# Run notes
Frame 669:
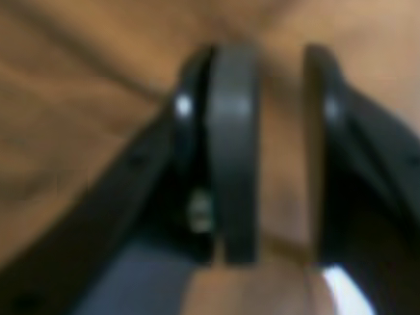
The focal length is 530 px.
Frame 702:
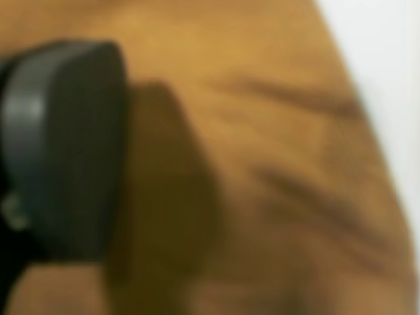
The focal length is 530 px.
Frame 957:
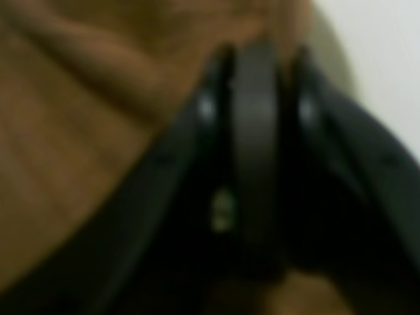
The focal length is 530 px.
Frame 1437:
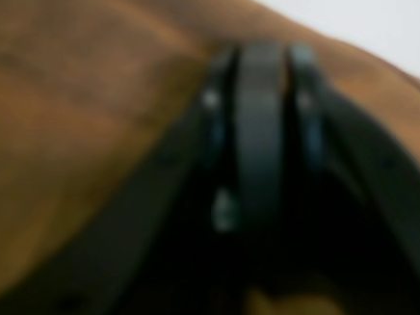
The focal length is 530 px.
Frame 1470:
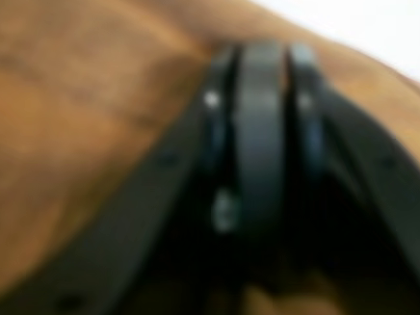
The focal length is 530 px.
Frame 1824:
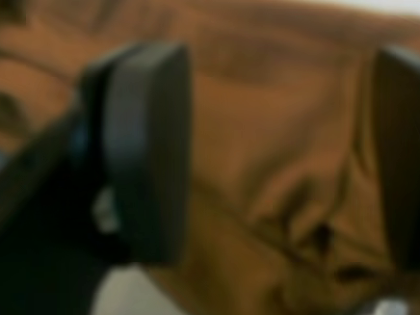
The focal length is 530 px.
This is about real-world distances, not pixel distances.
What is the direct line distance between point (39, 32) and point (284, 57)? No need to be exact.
115 millimetres
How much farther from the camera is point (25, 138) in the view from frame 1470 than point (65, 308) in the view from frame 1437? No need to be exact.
62 millimetres
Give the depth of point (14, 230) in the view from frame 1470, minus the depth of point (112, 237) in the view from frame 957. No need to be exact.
50 millimetres
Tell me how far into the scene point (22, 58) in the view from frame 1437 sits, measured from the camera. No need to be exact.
126 millimetres
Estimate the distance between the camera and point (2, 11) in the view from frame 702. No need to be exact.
124 millimetres
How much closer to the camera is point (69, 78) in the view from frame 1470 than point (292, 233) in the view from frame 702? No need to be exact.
21 millimetres
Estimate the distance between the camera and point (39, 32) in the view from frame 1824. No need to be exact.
253 millimetres
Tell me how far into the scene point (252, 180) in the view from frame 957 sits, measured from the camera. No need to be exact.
96 millimetres
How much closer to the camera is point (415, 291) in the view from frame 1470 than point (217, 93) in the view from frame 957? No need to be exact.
37 millimetres
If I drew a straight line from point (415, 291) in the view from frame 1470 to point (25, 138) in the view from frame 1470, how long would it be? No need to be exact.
92 millimetres
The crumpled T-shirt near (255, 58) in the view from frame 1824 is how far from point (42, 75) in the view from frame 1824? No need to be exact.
97 millimetres
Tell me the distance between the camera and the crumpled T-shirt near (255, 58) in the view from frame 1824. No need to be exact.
227 millimetres
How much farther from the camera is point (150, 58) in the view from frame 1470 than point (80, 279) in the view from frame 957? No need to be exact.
61 millimetres
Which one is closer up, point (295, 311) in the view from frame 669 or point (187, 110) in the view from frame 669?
point (187, 110) in the view from frame 669
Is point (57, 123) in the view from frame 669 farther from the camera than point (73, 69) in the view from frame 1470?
yep
